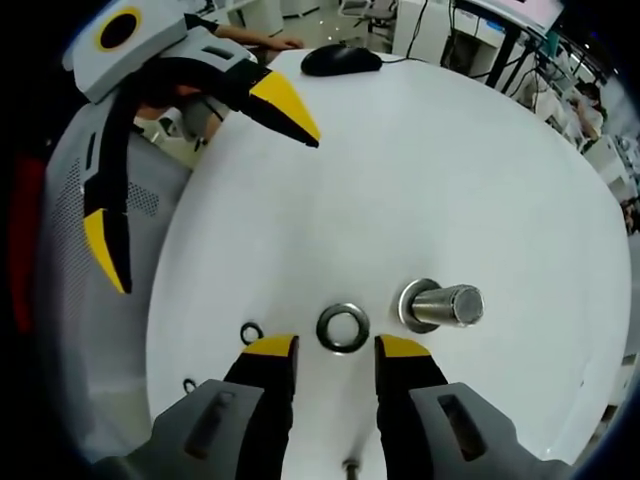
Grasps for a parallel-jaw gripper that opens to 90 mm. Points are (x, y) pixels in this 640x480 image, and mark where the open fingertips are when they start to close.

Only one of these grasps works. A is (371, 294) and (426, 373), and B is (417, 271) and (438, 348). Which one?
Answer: B

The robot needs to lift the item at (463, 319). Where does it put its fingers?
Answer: [[384, 316], [484, 309]]

